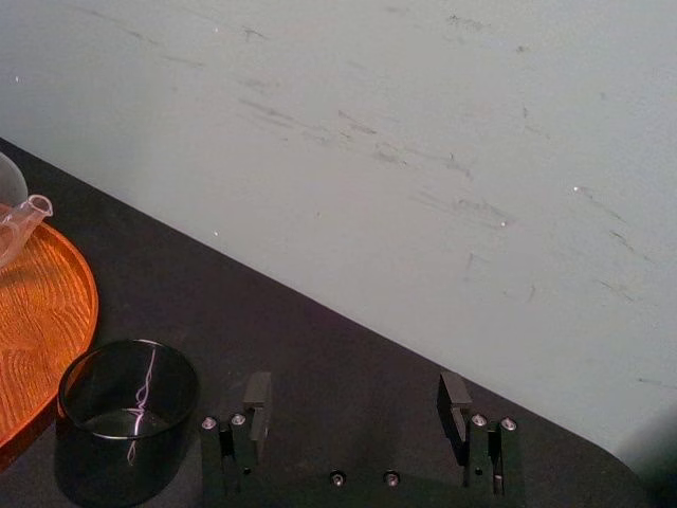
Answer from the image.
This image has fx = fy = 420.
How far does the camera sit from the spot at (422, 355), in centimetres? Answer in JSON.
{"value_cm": 43.3}
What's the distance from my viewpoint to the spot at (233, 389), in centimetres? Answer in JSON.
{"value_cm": 30.6}
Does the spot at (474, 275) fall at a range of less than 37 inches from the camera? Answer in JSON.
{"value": true}
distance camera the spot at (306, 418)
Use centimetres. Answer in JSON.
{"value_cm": 30.7}
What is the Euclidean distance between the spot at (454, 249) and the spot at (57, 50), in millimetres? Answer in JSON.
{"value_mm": 464}
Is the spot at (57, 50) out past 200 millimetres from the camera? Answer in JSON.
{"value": true}
